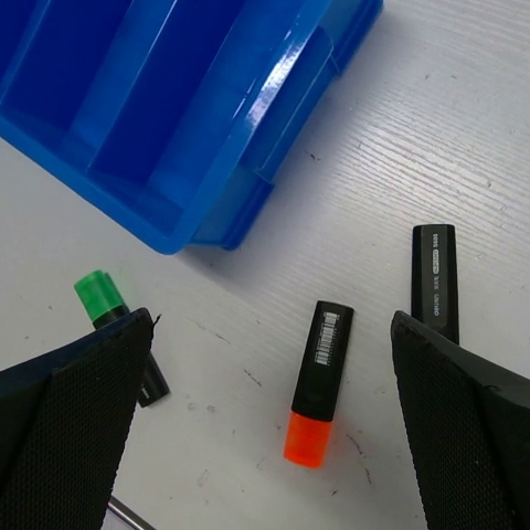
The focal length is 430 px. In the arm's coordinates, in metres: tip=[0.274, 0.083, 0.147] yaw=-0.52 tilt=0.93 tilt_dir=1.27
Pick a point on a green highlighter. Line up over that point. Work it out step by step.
Green highlighter: pixel (103, 303)
Where the gripper would land: (334, 301)
Error right in the image ≈ -0.168 m
Error up in the image ≈ -0.006 m
Image right, in the arm's axes = (cos(yaw), sin(yaw)) = (cos(-0.52), sin(-0.52)) = (0.868, -0.497)
Image up, in the arm's axes = (-sin(yaw), cos(yaw)) = (0.497, 0.868)
Move = error right × image right + error up × image up = -0.168 × (0.868, -0.497) + (-0.006) × (0.497, 0.868) = (-0.149, 0.078) m
Goal = tip + move = (0.274, 0.083) + (-0.149, 0.078) = (0.125, 0.161) m
Length of the move = √((-0.149)² + 0.078²) = 0.168 m
Lined up already (within 0.02 m)? 0.168 ≥ 0.02, so no
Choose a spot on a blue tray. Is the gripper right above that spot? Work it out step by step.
Blue tray: pixel (167, 107)
Where the gripper would land: (334, 301)
Error right in the image ≈ -0.109 m
Error up in the image ≈ 0.126 m
Image right, in the arm's axes = (cos(yaw), sin(yaw)) = (cos(-0.52), sin(-0.52)) = (0.868, -0.497)
Image up, in the arm's axes = (-sin(yaw), cos(yaw)) = (0.497, 0.868)
Move = error right × image right + error up × image up = -0.109 × (0.868, -0.497) + 0.126 × (0.497, 0.868) = (-0.032, 0.164) m
Goal = tip + move = (0.274, 0.083) + (-0.032, 0.164) = (0.242, 0.247) m
Length of the move = √((-0.032)² + 0.164²) = 0.167 m
Lined up (within 0.02 m)? 0.167 ≥ 0.02, so no
